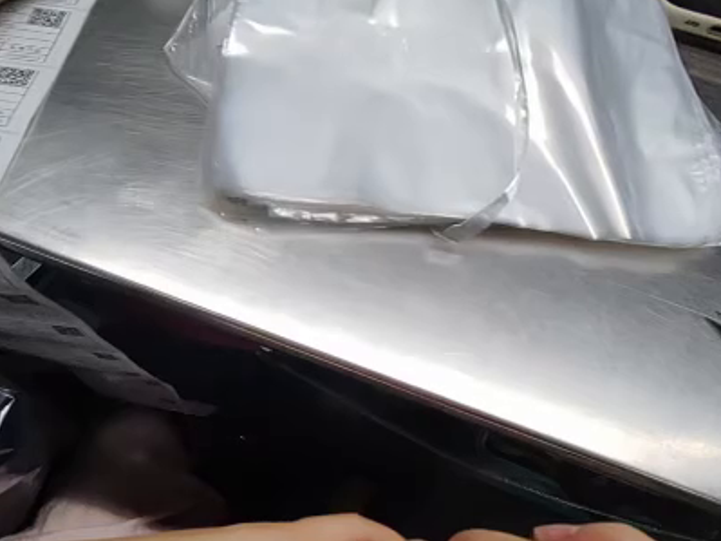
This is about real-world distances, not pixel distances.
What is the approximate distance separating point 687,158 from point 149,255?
8.55 inches

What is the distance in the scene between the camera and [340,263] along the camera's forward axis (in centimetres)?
21.4

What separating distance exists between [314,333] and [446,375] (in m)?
0.05

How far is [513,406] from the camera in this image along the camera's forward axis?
0.616 ft

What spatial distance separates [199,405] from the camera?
545mm

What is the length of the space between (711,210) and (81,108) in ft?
0.82

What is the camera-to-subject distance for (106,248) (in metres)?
0.19

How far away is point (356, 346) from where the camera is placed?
0.622ft

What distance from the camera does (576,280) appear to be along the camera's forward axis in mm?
230

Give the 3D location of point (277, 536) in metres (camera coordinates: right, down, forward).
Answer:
(-0.020, 0.087, 0.127)

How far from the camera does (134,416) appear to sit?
1.580 feet

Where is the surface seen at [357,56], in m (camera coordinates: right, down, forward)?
(-0.003, -0.114, 0.261)

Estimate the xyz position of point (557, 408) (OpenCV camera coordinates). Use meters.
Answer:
(0.065, 0.061, 0.192)

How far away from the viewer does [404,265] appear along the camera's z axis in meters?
0.22

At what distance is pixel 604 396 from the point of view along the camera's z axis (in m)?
0.20
